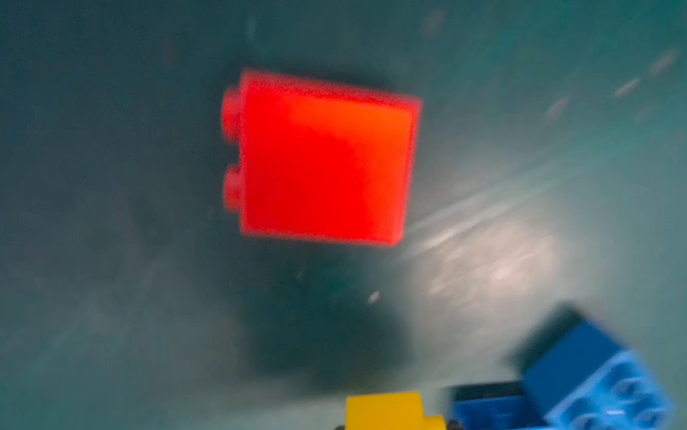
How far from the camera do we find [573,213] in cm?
9.9

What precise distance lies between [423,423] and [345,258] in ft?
0.151

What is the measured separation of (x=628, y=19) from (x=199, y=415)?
170 mm

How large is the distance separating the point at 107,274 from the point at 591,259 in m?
0.147

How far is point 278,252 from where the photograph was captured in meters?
0.104

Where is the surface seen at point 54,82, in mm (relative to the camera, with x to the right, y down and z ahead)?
(-66, -29, 94)

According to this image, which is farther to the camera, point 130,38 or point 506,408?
point 506,408

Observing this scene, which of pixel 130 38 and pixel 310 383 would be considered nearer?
pixel 130 38

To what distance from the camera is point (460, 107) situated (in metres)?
0.092

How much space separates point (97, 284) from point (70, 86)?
1.91 inches

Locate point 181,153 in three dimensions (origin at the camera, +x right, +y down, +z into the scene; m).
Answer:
(-0.041, -0.015, 0.098)

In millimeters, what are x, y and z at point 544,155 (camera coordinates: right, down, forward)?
(60, -16, 95)

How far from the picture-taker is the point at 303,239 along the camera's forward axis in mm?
103

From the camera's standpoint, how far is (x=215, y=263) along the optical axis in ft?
0.345

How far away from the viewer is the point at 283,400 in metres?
0.118

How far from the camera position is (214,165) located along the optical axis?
9.8cm

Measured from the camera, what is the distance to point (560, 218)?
0.327 ft

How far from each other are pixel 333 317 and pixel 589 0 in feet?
0.362

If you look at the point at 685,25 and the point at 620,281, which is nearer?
the point at 685,25

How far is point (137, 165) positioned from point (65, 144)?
0.053 ft

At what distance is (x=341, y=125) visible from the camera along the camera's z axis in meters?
0.080
